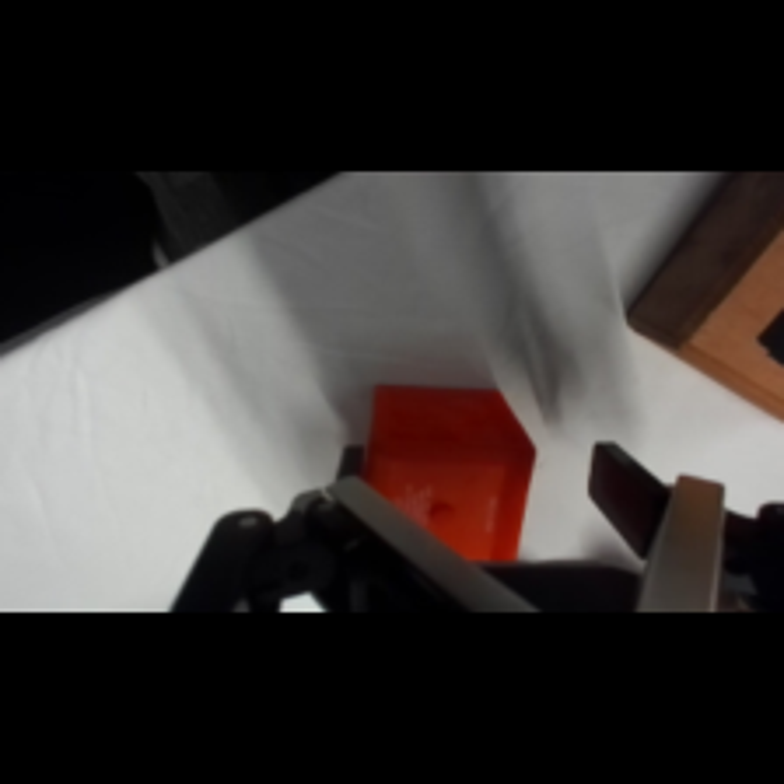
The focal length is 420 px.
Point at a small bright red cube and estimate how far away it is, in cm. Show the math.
Position in the image: (453, 477)
Opposite edges: (364, 457), (530, 482)
Span in the image = sqrt((530 - 364)^2 + (482 - 457)^2) = 168 px
True span ≈ 5.6 cm
Distance from the camera = focal length * true span / span in the image = 420 * 5.6 / 168 = 14.0 cm
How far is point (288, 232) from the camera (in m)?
0.163
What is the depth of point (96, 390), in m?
0.186
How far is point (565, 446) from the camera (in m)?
0.191
